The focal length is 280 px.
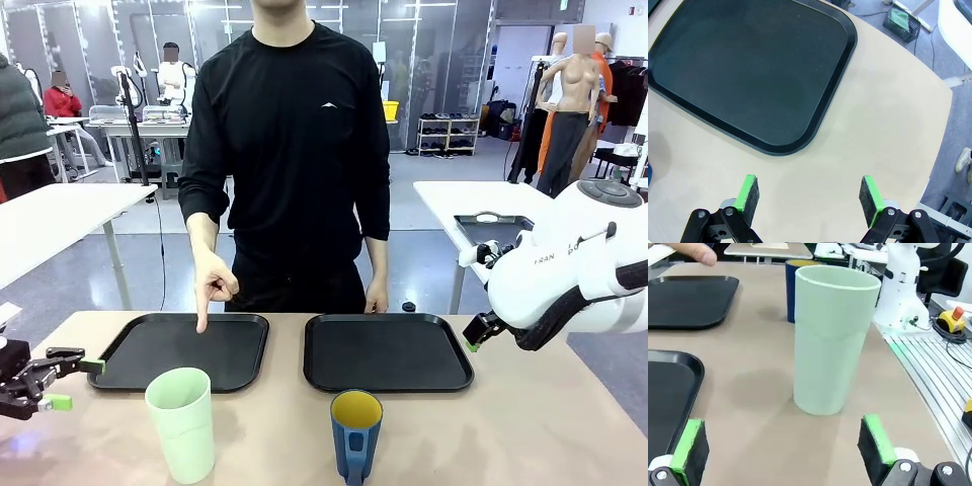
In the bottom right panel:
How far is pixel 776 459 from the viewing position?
0.264 m

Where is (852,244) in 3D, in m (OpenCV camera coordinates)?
(0.373, -0.999, 2.187)

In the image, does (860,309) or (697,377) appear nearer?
(860,309)

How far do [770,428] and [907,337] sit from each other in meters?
0.698

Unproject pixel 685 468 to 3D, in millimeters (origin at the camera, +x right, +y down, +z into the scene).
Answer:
(-48, 41, 97)

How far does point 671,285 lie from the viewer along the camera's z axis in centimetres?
65.3

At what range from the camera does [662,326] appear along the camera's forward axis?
1.473ft

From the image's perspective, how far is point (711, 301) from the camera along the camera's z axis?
0.580 meters

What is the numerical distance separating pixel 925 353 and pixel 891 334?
128 mm

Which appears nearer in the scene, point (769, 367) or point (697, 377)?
point (697, 377)

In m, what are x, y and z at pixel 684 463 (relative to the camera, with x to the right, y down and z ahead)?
(-0.048, 0.040, 0.097)

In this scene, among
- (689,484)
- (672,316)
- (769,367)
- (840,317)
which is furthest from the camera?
(672,316)

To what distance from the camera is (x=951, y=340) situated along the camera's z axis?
90.8 centimetres

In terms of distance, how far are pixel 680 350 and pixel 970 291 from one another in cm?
330.9

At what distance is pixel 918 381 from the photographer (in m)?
0.678

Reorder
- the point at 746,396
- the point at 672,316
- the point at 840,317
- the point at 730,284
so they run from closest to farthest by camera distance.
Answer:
the point at 840,317, the point at 746,396, the point at 672,316, the point at 730,284

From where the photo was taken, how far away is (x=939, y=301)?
276.2 centimetres

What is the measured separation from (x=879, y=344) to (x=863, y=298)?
0.889 ft

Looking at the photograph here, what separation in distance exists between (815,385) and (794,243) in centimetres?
211.4

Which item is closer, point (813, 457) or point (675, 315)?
point (813, 457)

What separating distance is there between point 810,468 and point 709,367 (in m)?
0.209

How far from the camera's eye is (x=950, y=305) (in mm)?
1120

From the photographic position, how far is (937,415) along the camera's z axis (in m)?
0.569
